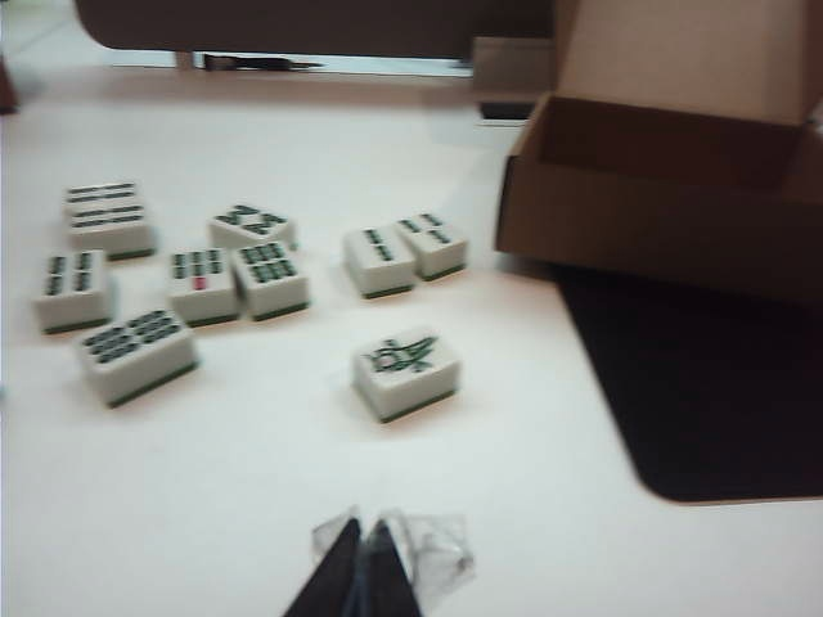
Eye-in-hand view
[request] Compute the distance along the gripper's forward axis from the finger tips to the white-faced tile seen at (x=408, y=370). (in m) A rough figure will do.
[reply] 0.15 metres from the fingertips.
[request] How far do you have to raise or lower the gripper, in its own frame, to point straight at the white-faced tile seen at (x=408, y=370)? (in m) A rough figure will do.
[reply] It's 0.07 metres down in the gripper's frame.
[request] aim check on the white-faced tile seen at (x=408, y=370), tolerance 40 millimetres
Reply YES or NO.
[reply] NO
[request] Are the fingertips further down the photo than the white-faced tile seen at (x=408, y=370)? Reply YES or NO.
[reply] YES.
